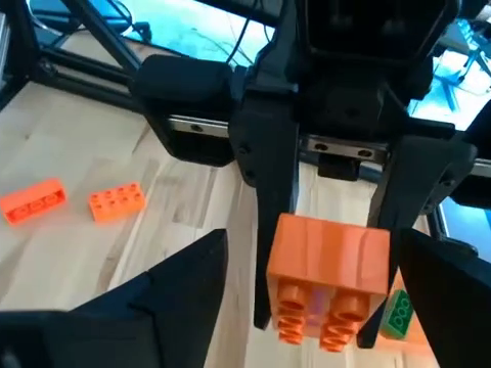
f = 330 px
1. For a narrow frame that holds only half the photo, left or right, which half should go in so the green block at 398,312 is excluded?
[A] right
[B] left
B
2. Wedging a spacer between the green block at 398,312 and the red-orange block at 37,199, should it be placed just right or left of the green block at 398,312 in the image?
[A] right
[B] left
B
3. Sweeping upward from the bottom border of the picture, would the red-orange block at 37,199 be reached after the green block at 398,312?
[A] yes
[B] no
A
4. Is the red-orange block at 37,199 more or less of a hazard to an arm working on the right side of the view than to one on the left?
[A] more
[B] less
B
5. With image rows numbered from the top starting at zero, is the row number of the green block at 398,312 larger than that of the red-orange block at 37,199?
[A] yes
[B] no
A
